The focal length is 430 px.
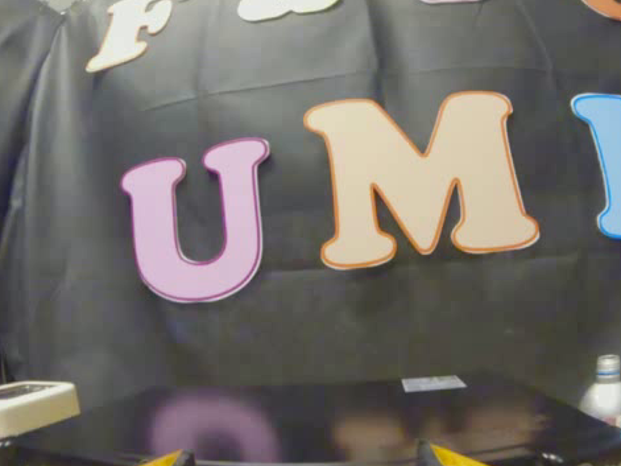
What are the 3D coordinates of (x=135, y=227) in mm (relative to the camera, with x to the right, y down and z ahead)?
(-313, -18, 731)

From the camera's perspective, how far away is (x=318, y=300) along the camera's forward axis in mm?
640

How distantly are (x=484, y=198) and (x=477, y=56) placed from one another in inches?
12.64

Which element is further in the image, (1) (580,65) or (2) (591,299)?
(1) (580,65)

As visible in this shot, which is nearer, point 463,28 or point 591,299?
point 591,299

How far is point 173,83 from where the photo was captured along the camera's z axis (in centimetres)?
79.4

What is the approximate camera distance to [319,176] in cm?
68.0

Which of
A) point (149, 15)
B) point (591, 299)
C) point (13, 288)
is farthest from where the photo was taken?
point (149, 15)

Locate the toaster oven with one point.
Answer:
(318, 456)

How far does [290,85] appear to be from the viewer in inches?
28.96

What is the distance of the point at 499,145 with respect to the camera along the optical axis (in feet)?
2.10

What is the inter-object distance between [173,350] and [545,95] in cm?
82.1

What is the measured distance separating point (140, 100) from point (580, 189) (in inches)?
33.00

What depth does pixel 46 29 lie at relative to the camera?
3.070 ft

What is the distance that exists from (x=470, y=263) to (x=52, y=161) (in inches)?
33.90

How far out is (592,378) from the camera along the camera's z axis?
545 mm

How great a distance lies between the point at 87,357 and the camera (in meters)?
0.70

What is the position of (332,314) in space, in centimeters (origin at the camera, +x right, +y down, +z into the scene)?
(3.3, 13.9, 63.1)
